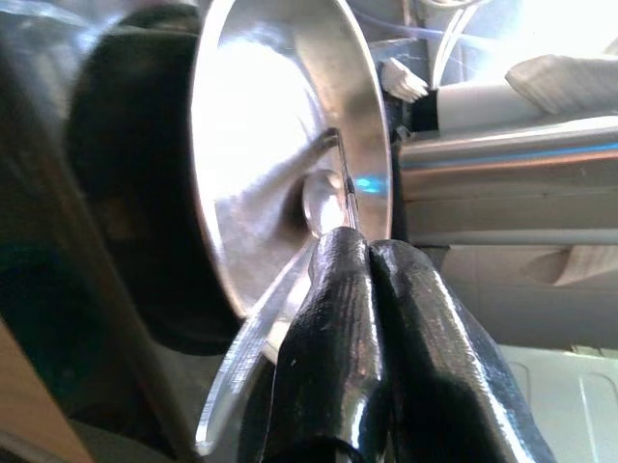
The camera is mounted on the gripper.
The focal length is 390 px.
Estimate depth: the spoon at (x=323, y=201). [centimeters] 22.4 cm
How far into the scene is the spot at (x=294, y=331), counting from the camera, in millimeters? 63 mm
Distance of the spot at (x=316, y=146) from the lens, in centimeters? 23.3 cm
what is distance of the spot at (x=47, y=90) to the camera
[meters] 0.104 m
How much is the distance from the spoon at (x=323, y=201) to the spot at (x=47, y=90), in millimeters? 147 mm
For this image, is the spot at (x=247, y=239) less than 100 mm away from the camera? no
